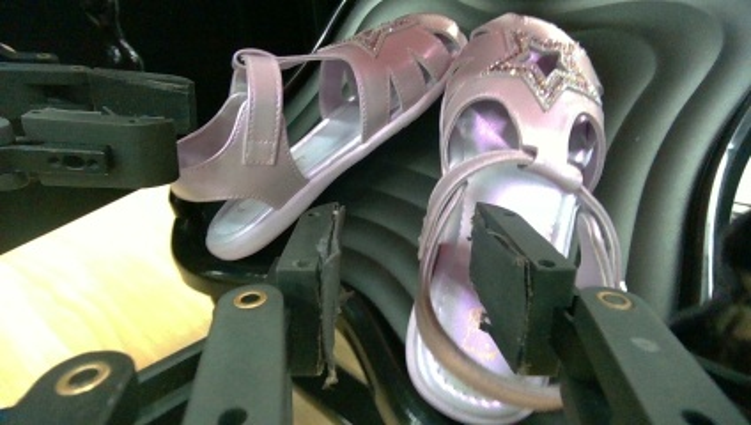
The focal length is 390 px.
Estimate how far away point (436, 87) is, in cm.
19.7
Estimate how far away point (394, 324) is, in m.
0.167
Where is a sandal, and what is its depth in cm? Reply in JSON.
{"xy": [385, 68], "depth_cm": 18.9}
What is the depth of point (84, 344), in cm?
30.0
